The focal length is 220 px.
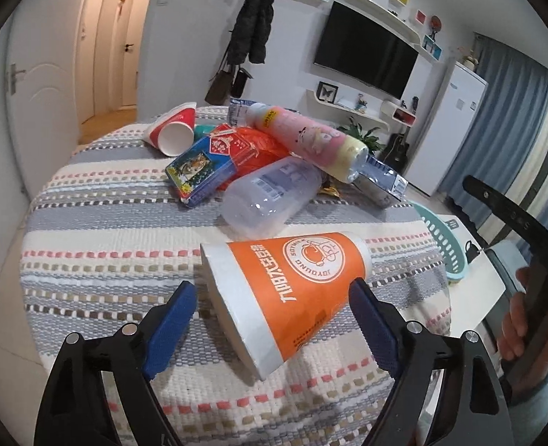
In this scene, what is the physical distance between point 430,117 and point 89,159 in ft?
9.910

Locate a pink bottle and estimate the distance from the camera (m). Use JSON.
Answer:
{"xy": [310, 139], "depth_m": 0.238}

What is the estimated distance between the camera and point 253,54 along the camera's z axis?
3.484 feet

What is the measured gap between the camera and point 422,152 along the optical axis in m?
2.152

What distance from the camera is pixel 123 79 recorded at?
6.934ft

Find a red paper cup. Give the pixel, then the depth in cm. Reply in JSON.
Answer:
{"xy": [172, 130], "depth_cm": 24.7}

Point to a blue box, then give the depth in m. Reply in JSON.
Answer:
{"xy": [201, 168], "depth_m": 0.216}

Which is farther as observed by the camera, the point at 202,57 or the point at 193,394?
the point at 202,57

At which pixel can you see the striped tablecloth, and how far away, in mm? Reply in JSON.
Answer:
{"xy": [102, 252], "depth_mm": 155}

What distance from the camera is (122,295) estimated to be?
137 millimetres

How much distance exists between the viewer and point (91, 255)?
148mm

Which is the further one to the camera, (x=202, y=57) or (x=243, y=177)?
(x=202, y=57)

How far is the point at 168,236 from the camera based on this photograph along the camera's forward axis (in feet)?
0.614

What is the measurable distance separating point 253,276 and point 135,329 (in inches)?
2.65

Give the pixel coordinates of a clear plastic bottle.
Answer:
(270, 201)

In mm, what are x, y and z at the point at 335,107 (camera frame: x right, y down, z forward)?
(536, -1012, 1727)

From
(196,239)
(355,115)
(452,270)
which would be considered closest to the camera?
(196,239)

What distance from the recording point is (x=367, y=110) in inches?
76.62

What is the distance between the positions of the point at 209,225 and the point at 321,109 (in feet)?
6.535

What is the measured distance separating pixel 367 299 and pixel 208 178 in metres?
0.180

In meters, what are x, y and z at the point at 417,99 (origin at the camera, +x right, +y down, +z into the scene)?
(1.689, -1.456, 1.944)

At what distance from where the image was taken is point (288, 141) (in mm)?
256
